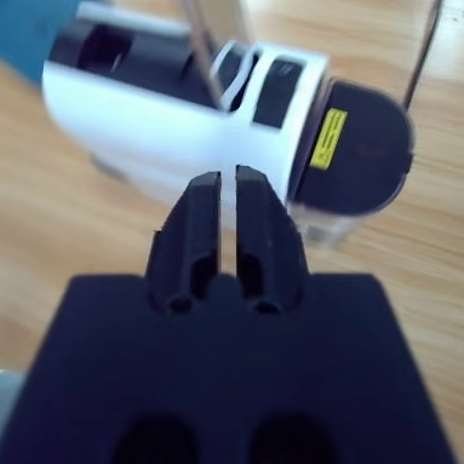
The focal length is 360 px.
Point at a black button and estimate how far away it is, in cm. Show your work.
Location: (285, 72)
Edge pixels: (265, 124), (288, 60)
Apparent size = √((288 − 265)² + (124 − 60)²) = 68 px
True size ≈ 4.3 cm
Depth = focal length × true size ÷ apparent size = 360 × 4.3 ÷ 68 = 22.8 cm
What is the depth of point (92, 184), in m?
0.47
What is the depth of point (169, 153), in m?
0.26
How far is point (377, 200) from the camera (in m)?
0.24
